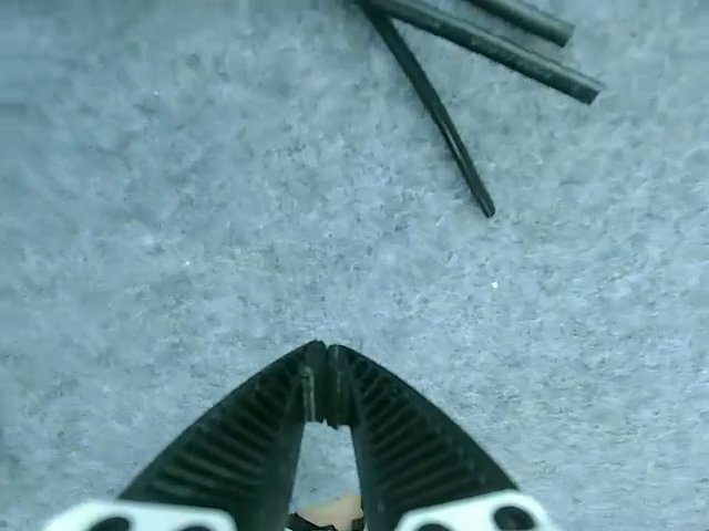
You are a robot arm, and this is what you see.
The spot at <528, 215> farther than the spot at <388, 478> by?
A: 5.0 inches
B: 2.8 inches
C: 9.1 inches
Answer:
B
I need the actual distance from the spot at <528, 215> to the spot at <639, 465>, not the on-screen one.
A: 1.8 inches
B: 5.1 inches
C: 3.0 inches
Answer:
B
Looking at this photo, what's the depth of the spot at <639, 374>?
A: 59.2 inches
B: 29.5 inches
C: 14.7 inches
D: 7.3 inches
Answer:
D
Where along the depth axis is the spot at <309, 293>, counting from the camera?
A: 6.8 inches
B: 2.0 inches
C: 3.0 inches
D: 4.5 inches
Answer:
A
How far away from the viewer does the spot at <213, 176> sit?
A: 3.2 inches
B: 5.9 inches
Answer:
B
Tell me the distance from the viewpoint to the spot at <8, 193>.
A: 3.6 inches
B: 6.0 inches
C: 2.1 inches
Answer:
B
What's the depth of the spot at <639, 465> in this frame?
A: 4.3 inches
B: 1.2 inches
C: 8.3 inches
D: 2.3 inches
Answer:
C
